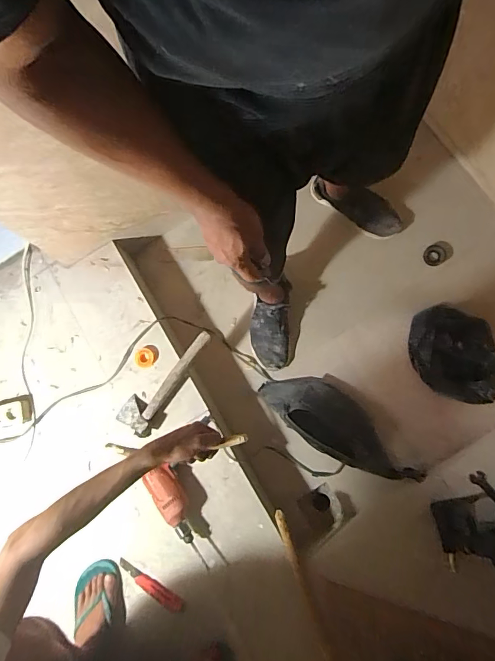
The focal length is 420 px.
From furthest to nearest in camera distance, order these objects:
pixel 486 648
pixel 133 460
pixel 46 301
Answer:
pixel 46 301 → pixel 486 648 → pixel 133 460

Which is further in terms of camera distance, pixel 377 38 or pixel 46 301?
pixel 46 301

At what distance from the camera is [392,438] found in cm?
116.3

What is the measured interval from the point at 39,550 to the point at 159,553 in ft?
1.525

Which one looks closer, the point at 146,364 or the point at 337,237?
the point at 146,364

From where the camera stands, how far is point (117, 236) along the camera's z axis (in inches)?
47.60

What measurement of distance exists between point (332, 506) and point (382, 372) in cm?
39.9

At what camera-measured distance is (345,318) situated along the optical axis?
1236 mm

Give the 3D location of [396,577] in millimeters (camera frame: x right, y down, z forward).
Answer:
(387, 639, 1090)

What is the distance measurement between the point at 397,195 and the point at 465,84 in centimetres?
30.3

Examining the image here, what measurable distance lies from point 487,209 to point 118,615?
1.442 m

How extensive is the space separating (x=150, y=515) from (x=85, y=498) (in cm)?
47.9

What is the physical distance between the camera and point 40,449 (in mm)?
1111

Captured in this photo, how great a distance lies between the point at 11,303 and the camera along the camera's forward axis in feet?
3.930

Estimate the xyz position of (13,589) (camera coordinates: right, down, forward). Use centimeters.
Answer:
(-35.1, 38.9, 63.1)

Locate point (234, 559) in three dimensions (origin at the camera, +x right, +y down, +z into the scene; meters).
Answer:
(-0.032, 0.555, 1.020)

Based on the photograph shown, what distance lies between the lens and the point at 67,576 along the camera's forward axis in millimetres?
1021

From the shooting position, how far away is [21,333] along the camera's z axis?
1184mm

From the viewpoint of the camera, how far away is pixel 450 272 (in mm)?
1224

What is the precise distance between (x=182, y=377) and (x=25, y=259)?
1.916 feet

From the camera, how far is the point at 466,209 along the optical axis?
121.1cm

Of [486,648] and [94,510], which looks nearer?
[94,510]

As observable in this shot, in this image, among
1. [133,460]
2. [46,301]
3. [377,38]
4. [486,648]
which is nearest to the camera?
[377,38]
